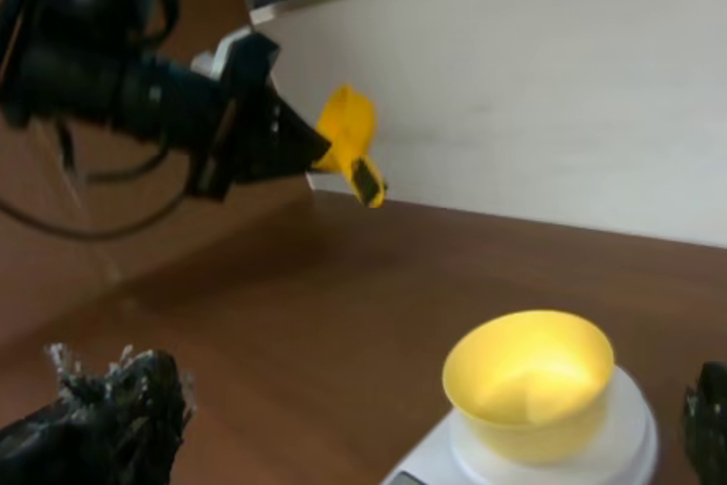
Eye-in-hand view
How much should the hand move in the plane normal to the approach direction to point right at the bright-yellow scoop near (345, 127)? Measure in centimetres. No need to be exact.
7 cm to the left and 5 cm down.
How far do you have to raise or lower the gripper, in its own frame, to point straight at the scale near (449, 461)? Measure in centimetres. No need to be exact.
27 cm down.
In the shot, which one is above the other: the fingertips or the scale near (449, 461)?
The fingertips.
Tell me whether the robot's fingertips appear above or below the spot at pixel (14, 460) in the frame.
Above.
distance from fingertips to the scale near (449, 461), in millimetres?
About 332 mm.
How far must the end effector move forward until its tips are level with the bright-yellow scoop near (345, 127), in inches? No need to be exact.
About 11 in.
